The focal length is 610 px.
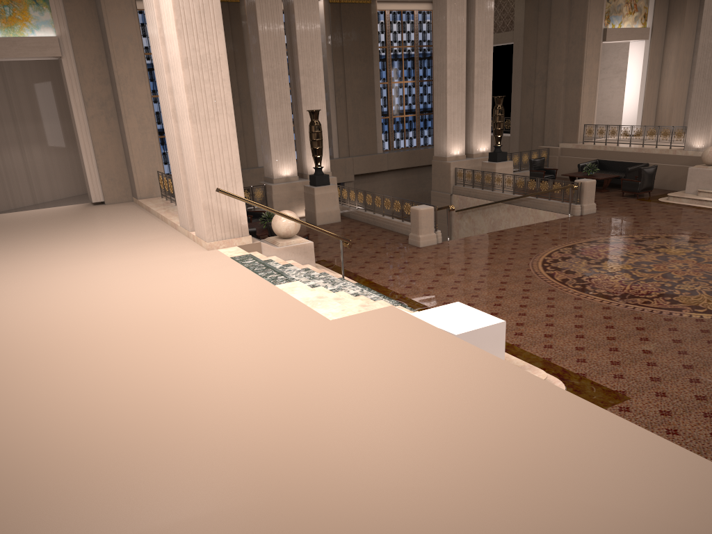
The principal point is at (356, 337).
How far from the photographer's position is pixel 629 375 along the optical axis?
6.98m

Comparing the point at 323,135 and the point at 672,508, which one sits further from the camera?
the point at 323,135

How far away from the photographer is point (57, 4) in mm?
13112

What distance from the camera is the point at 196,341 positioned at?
6101 millimetres

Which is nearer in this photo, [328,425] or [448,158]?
[328,425]

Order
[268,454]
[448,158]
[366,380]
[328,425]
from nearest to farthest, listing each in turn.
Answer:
[268,454], [328,425], [366,380], [448,158]

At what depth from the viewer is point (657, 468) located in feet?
12.2

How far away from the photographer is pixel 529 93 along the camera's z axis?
71.9ft

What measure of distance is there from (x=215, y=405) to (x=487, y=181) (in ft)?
48.6

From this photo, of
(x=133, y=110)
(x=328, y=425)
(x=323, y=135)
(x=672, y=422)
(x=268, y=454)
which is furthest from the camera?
(x=323, y=135)

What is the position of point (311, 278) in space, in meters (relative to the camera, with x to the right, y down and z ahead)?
(-0.65, -0.85, 8.86)

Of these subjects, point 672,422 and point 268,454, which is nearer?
point 268,454

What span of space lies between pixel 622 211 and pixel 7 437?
14783 millimetres

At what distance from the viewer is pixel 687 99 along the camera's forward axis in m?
22.6

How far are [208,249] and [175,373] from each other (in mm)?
4654

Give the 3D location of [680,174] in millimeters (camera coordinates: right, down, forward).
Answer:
(9153, -4604, 17286)

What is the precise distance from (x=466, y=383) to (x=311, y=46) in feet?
45.2

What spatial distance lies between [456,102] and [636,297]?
11.3 m

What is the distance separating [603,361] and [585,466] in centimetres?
396

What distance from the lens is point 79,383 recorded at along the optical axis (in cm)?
532

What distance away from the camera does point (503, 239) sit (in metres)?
13.3

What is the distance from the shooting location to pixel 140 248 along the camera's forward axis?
1011 centimetres

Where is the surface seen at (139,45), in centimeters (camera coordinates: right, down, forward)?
(-475, -640, 1344)
